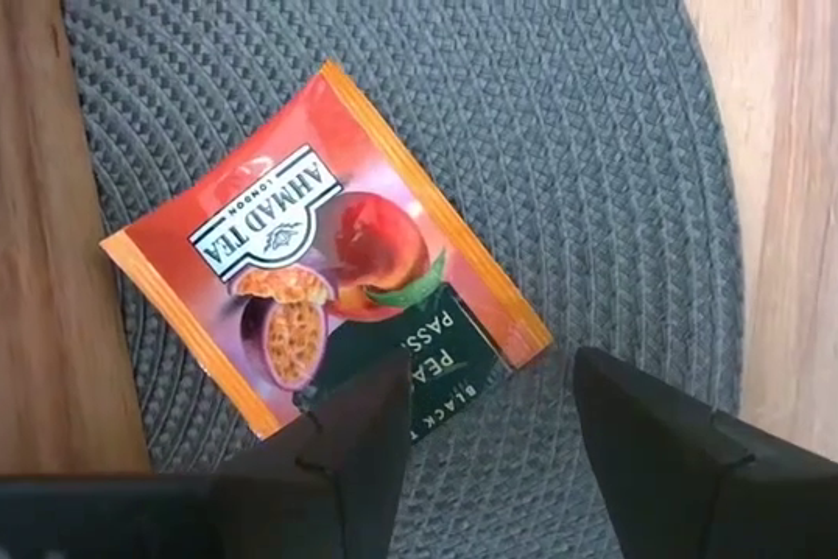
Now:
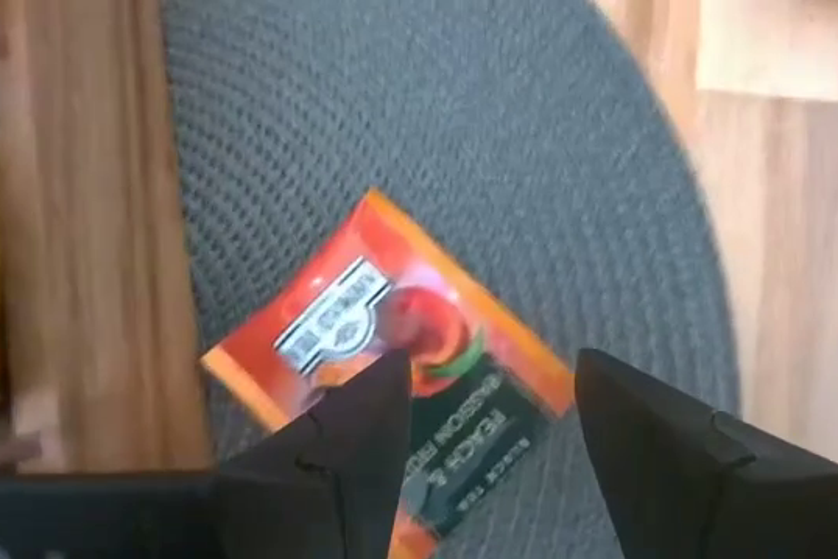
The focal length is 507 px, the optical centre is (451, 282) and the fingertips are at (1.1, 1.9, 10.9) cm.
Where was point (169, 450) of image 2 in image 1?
[62, 359]
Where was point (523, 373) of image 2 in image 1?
[483, 311]
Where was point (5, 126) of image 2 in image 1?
out of view
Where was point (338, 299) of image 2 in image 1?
[273, 196]
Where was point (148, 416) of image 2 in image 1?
[30, 319]
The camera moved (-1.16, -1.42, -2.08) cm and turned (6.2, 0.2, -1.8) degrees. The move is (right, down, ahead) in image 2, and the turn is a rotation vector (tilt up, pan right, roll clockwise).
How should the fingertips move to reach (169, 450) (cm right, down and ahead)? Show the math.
Same point in image 1: (62, 359)
Lens distortion: small
Without the rotation = (62, 359) rotated by (-6.2, -0.2, 1.8) degrees = (48, 404)
Shift in x = 48 - 169 = -121 px
Pixels from centre = 48 - 451 = -403 px
Depth = (focal length · move right - pixels from centre · move ahead) / shift = (507 · (-1.16) - (-403) · (-2.08)) / (-121) = (-588.12 - 838.24) / (-121) = -1426.36 / (-121) = 11.8 cm
Right of the camera = (x - centre x) · depth / focal length = (169 - 451) · 11.8 / 507 = -6.6 cm
Down from the camera = (y - centre y) · depth / focal length = (450 - 282) · 11.8 / 507 = 3.9 cm
Offset = (right, down, depth) - fingertips = (-6.6, 3.9, 11.8) - (1.1, 1.9, 10.9) = (-7.7, 2.0, 0.9) cm
Is that point where the fingertips would close? no
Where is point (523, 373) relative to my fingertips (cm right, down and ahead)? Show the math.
Same point in image 1: (483, 311)
Lens distortion: small
Without the rotation = (483, 311) rotated by (-6.2, -0.2, 1.8) degrees = (480, 368)
Shift in x = 480 - 523 = -43 px
Pixels from centre = 480 - 451 = 29 px
Depth = (focal length · move right - pixels from centre · move ahead) / shift = (507 · (-1.16) - 29 · (-2.08)) / (-43) = (-588.12 - (-60.32)) / (-43) = -527.8 / (-43) = 12.3 cm
Right of the camera = (x - centre x) · depth / focal length = (523 - 451) · 12.3 / 507 = 1.7 cm
Down from the camera = (y - centre y) · depth / focal length = (373 - 282) · 12.3 / 507 = 2.2 cm
Offset = (right, down, depth) - fingertips = (1.7, 2.2, 12.3) - (1.1, 1.9, 10.9) = (0.6, 0.3, 1.4) cm
Is that point where the fingertips would close? maybe
